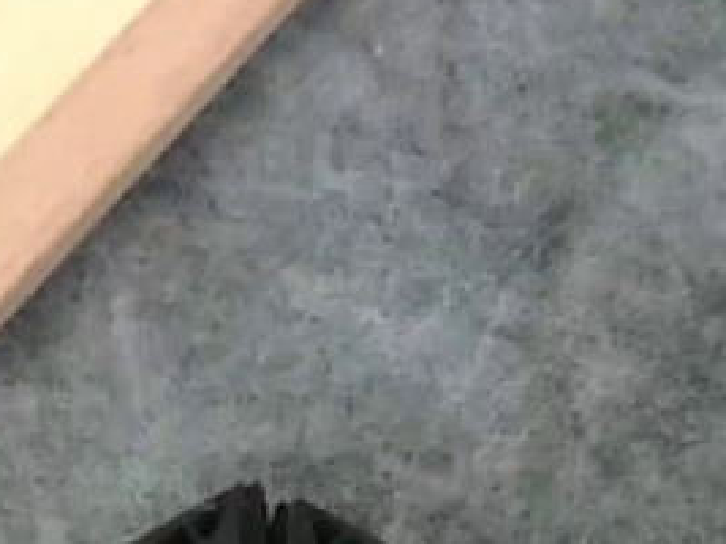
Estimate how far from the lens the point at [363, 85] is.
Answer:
5.9 inches.
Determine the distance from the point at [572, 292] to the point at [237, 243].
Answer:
1.6 inches.
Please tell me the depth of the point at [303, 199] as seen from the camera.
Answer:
5.7 inches.
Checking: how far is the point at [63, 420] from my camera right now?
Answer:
5.4 inches.
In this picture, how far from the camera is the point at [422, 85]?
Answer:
6.0 inches.
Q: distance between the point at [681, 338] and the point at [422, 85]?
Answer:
1.8 inches.
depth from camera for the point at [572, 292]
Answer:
5.9 inches.
